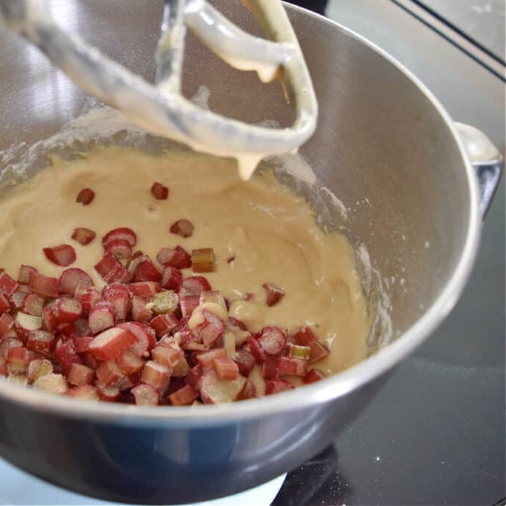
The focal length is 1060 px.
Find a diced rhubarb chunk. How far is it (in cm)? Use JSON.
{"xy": [220, 387], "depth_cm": 38.6}
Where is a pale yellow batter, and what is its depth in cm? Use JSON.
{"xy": [216, 220], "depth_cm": 45.8}
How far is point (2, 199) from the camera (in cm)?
45.6
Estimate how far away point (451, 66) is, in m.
0.54
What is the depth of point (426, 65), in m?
0.54
